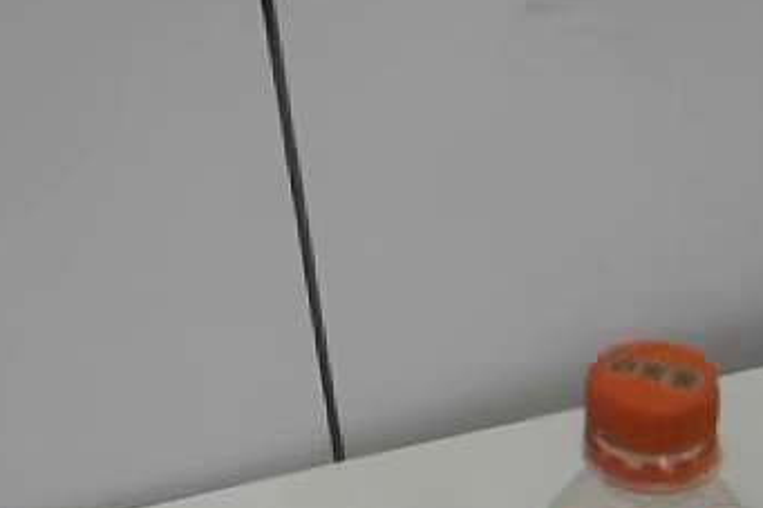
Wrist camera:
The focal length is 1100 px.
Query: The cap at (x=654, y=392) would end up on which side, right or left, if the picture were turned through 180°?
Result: left
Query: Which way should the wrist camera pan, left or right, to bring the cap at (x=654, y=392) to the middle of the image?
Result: right
